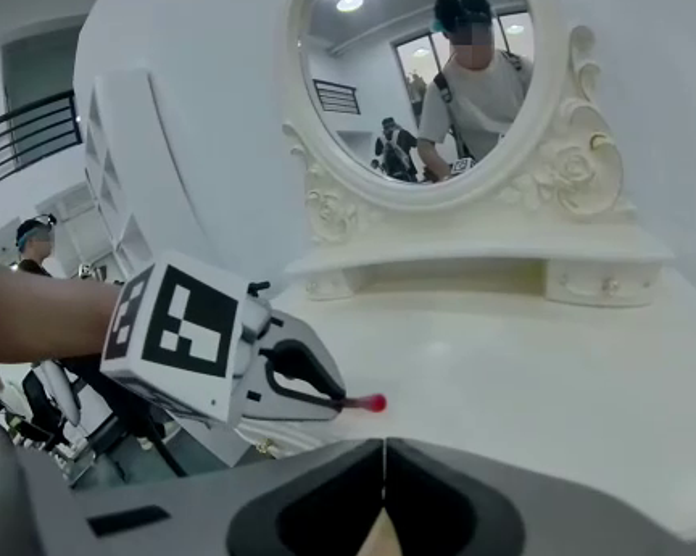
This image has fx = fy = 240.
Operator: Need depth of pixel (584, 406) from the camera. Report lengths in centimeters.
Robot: ~14.5 cm
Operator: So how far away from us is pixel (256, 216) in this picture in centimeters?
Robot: ~82.3 cm
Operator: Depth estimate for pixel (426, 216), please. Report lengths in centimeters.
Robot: ~47.1 cm
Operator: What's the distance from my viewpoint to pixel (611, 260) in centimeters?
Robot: ~20.8 cm
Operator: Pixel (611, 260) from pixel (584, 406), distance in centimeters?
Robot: ~19.9 cm
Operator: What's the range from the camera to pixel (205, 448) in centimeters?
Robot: ~122.6 cm
